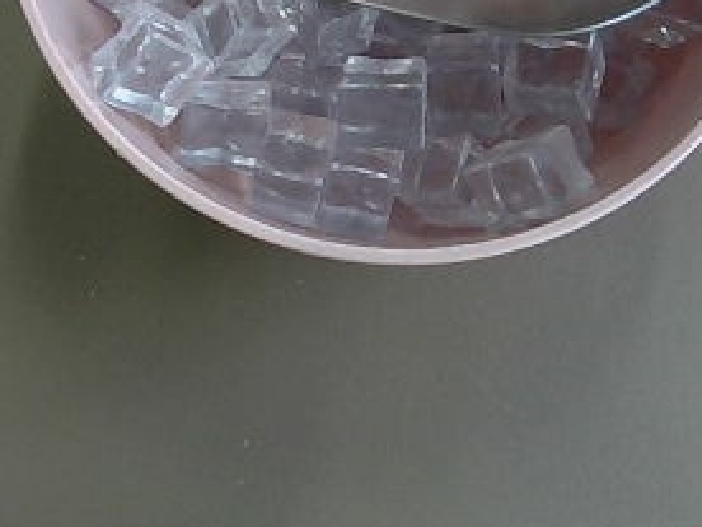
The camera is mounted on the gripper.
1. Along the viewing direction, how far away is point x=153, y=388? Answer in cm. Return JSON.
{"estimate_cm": 36.6}
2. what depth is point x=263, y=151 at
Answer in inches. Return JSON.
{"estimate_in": 13.0}
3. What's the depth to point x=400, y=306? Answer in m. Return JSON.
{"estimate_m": 0.373}
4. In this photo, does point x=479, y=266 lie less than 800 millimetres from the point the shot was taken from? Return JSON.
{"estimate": true}
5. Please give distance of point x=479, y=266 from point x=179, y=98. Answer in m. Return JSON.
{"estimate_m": 0.114}
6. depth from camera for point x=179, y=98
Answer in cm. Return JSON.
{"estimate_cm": 32.0}
